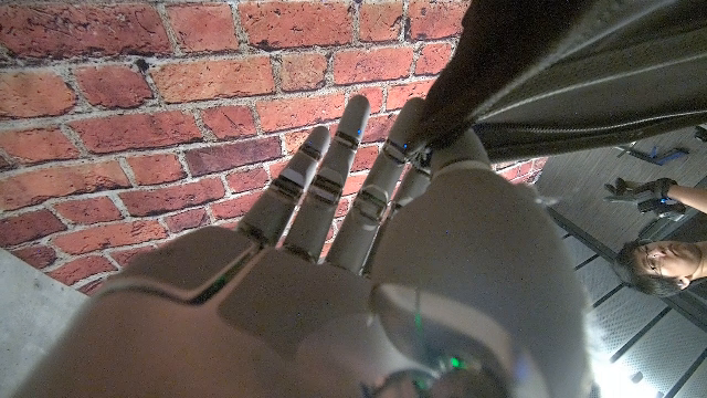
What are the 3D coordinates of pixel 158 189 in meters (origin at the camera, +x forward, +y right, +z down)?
(0.501, -0.408, -0.035)

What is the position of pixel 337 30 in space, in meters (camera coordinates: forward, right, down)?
(0.441, -0.037, -0.295)

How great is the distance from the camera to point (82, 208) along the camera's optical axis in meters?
0.476

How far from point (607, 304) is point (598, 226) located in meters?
0.643

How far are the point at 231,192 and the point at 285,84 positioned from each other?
26.1 cm

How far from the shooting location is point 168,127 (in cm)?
44.1

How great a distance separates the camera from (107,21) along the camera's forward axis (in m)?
0.341

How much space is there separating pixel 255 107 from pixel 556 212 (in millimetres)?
2373

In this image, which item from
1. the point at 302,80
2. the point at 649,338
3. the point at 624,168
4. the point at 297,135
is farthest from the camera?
the point at 624,168

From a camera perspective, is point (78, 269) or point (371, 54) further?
point (78, 269)

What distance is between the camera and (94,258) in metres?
0.548

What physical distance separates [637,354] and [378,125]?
1662mm

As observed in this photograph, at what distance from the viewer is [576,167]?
1775 millimetres

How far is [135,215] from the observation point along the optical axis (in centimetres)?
51.9

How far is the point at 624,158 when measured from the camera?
5.029 feet

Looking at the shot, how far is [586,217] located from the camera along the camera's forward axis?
181.7 cm

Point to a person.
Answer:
(663, 260)

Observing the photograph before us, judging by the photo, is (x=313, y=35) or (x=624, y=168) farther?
(x=624, y=168)
